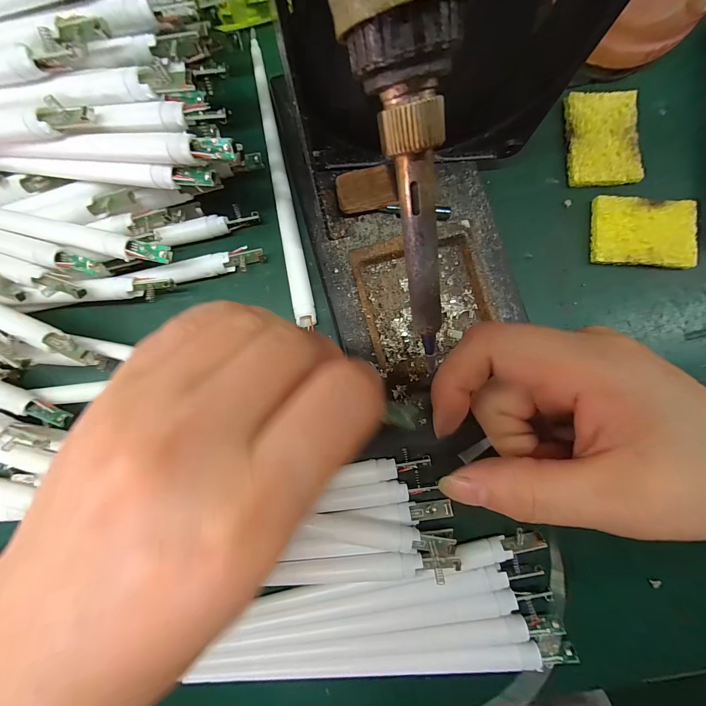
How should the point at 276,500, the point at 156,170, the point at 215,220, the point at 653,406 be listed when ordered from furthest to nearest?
the point at 215,220
the point at 156,170
the point at 653,406
the point at 276,500

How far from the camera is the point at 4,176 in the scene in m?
0.168

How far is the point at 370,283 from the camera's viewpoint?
0.187 meters

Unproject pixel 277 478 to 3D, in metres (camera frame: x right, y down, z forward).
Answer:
(-0.017, 0.028, 0.073)

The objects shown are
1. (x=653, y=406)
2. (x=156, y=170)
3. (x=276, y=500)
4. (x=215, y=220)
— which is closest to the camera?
(x=276, y=500)

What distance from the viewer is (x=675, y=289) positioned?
0.623 ft

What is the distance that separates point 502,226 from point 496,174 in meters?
0.032

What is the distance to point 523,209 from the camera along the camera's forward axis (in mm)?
195

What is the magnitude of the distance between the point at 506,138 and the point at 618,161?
7.5 cm

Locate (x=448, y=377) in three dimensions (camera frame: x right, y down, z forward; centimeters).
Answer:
(3.6, 0.9, 12.4)

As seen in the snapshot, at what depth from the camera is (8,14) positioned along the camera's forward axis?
0.441ft

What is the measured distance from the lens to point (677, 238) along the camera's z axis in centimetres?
18.5

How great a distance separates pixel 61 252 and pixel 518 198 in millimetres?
249

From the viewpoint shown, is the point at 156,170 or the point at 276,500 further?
the point at 156,170

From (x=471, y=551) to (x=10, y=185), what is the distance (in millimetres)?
301

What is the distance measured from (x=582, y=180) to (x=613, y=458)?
16.7cm

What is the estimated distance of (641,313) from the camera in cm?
18.8

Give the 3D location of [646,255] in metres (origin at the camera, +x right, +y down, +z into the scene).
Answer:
(0.165, -0.055, 0.184)

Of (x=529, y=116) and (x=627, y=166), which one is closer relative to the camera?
(x=529, y=116)

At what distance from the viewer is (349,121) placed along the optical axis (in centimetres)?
16.8

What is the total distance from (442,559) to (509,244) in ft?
0.572

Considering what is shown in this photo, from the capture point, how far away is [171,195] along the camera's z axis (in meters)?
0.174
